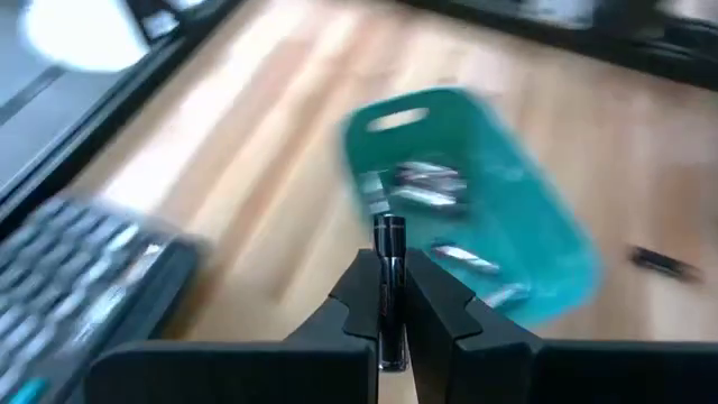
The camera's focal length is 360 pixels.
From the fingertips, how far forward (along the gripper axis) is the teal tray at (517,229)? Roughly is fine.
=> The gripper's remaining advance to be level with the teal tray at (517,229) is 11 centimetres.
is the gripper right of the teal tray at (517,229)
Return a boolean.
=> false
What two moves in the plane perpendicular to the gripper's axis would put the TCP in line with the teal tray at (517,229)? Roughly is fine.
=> The alignment correction needed for the teal tray at (517,229) in the tool frame is 9 centimetres to the right and 4 centimetres down.
